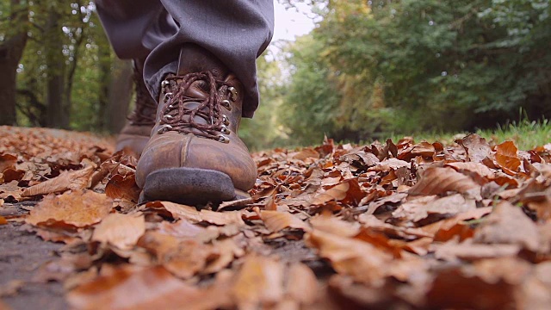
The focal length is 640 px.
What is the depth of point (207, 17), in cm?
73.2
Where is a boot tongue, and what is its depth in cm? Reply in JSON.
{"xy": [200, 62], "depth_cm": 71.5}
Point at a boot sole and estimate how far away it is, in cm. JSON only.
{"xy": [189, 186], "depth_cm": 60.5}
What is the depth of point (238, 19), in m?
0.743
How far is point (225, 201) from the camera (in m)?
0.631
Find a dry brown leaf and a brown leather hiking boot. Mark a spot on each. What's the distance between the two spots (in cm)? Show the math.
Dry brown leaf: at (71, 209), depth ~ 56.2 cm
Brown leather hiking boot: at (196, 137), depth ~ 65.7 cm
Offset across the image ~ 11.9 cm
Depth offset = 65.7 - 56.2 = 9.5 cm
Distance = sqrt(offset across the image**2 + depth offset**2) = sqrt(11.9**2 + 9.5**2) = 15.2 cm
